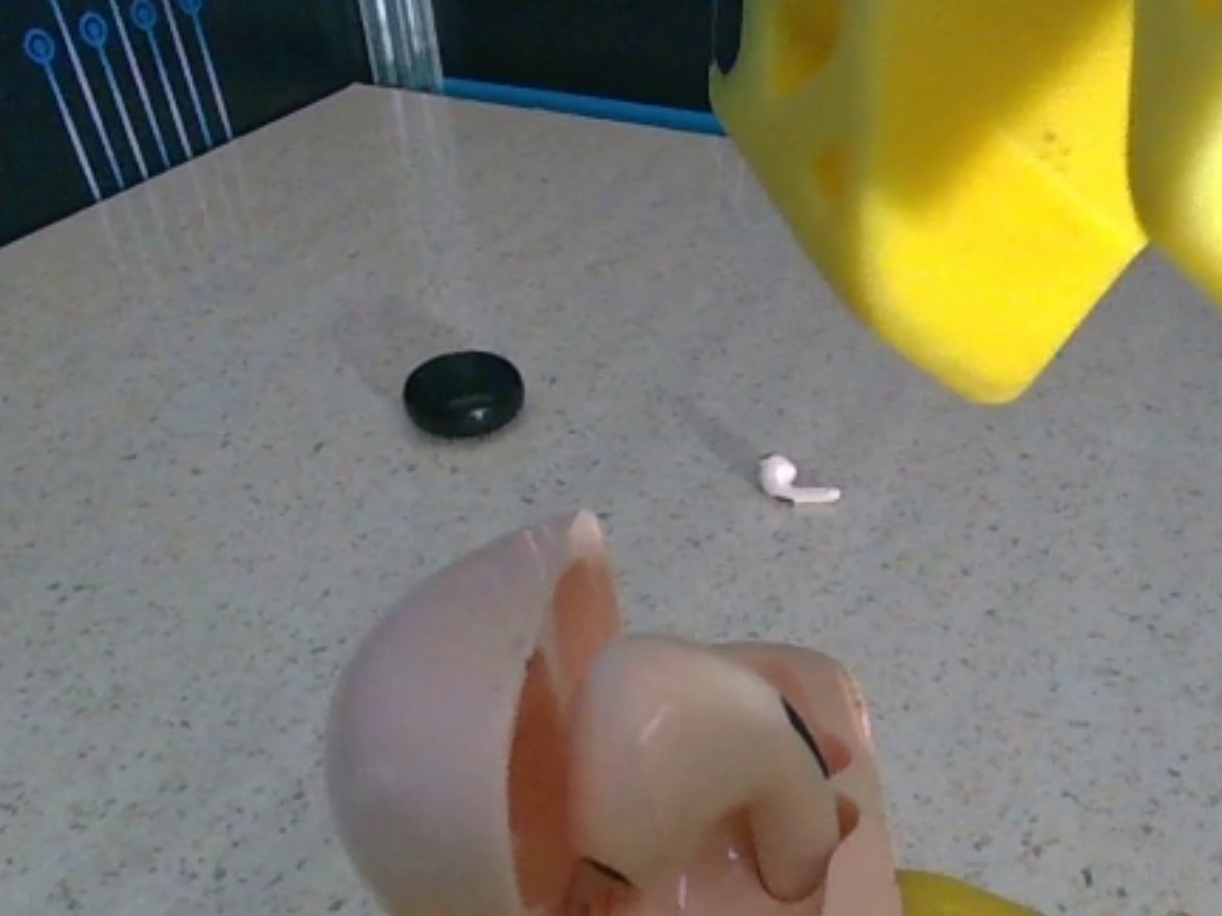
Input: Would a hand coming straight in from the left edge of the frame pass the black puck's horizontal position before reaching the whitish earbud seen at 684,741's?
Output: yes
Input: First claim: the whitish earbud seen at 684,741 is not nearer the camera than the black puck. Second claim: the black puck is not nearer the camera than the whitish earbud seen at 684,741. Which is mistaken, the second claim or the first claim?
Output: the first claim
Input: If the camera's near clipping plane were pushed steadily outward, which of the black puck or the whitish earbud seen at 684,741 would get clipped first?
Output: the whitish earbud
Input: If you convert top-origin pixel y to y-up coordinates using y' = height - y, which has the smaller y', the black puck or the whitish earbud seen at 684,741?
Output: the whitish earbud
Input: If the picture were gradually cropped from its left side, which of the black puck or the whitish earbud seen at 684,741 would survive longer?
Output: the whitish earbud
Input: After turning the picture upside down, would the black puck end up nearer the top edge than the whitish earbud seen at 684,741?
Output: no
